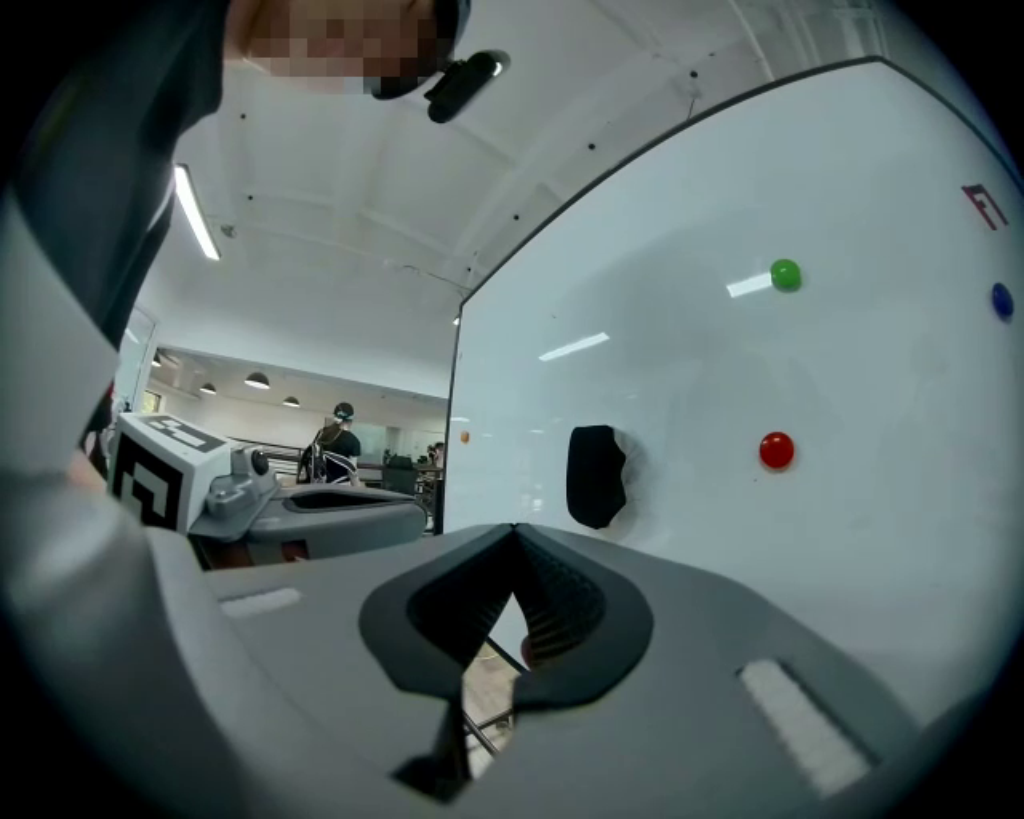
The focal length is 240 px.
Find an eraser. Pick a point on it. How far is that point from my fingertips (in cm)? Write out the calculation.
Where the fingertips would meet: at (500, 517), depth ≈ 10.7 cm
Eraser: at (596, 475), depth ≈ 24.5 cm
Forward = object depth − fingertip depth = 24.5 − 10.7 = 13.8 cm
Right of the fingertips ≈ 9.3 cm
Down from the fingertips ≈ 2.4 cm
Total distance = √(forward² + right² + down²) = √(13.8² + 9.3² + 2.4²) = 16.8 cm
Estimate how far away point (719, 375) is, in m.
0.191
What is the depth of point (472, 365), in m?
0.604
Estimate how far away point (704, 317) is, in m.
0.206
